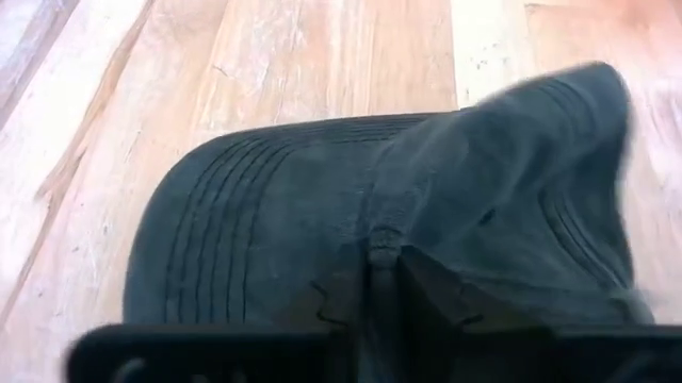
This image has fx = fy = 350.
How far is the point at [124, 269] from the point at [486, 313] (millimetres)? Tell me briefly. Around 143 mm, point to point.
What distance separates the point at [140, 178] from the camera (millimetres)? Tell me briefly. Maybe 162 mm.
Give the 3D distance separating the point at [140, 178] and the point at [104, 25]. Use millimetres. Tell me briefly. Straight line: 112 mm.
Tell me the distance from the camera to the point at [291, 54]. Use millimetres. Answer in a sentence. I'd say 196 mm.
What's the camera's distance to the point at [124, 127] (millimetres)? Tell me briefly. Maybe 173 mm.
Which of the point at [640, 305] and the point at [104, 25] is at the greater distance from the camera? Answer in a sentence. The point at [104, 25] is further away.
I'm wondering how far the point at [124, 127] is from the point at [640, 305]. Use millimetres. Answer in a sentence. My estimate is 246 mm.
